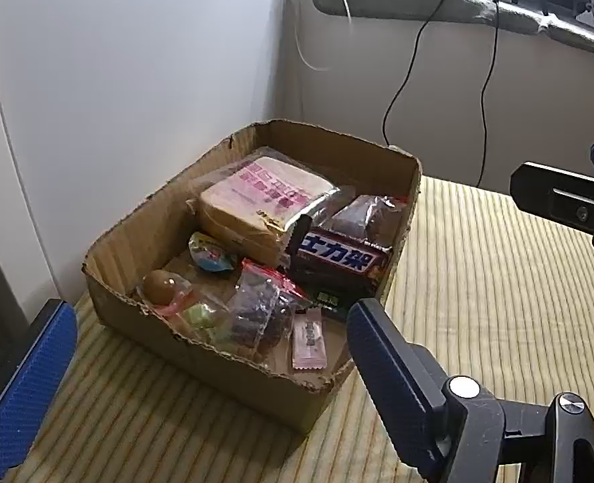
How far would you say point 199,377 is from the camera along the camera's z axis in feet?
0.774

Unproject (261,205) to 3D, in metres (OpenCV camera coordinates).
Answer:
(-0.027, -0.027, 0.313)

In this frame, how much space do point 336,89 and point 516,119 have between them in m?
0.353

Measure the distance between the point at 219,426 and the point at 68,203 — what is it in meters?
0.183

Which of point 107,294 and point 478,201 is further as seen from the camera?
point 478,201

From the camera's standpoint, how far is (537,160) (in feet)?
2.348

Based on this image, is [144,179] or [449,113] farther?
[449,113]

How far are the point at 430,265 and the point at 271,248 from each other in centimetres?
15.1

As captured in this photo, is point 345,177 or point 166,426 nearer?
point 166,426

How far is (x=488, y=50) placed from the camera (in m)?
0.613

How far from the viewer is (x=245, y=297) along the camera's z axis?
253 mm

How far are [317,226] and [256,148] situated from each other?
0.474 ft

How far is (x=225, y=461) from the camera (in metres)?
0.207

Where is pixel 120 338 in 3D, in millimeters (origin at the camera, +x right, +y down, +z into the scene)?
(-116, 68, 257)

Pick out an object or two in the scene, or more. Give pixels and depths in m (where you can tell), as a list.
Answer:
- clear wrap (162,284)
- brown cardboard box (254,359)
- small pink packet (307,338): 0.268 m

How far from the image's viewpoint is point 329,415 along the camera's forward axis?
0.239m

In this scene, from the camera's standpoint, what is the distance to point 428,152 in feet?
2.455

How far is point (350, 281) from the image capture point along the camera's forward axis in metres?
0.290
